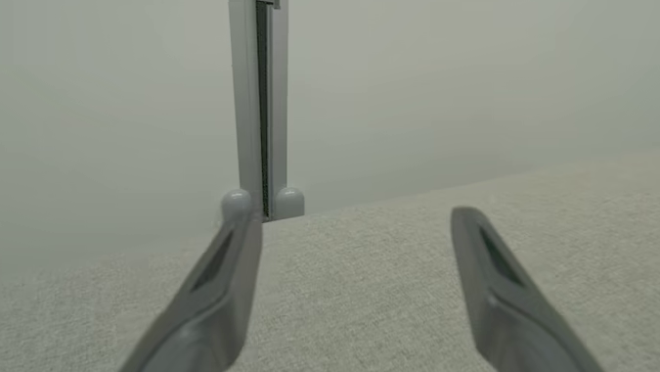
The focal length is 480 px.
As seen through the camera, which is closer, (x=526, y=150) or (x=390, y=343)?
(x=390, y=343)

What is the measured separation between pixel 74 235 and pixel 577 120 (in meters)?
0.79

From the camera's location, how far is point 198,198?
637 mm

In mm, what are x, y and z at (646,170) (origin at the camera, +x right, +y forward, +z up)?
(315, 448, 15)

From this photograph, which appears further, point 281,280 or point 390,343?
point 281,280

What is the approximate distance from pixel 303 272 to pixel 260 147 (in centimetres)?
38.3

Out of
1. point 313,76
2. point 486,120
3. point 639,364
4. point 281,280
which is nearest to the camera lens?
point 639,364

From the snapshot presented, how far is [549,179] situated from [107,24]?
18.53 inches

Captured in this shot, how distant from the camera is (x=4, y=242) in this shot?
56.9 cm

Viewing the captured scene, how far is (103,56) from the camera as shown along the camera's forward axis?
20.63 inches

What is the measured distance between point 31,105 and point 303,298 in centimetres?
42.0

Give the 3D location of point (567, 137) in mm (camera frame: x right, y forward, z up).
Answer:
(420, 811, 86)

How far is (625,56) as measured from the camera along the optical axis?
0.78 m

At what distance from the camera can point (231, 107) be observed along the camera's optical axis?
601mm

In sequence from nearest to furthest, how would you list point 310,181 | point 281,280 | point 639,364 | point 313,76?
1. point 639,364
2. point 281,280
3. point 313,76
4. point 310,181

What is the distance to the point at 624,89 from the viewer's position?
81.0 cm

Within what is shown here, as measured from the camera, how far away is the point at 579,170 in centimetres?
45.5

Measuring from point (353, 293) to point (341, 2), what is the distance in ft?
1.38

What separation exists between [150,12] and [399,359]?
0.46 meters

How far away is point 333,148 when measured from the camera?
2.165 ft

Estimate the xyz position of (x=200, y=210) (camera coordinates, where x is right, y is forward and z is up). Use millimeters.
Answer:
(-168, 646, -32)

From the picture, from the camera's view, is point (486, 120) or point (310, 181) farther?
point (486, 120)

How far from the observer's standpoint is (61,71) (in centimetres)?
51.6
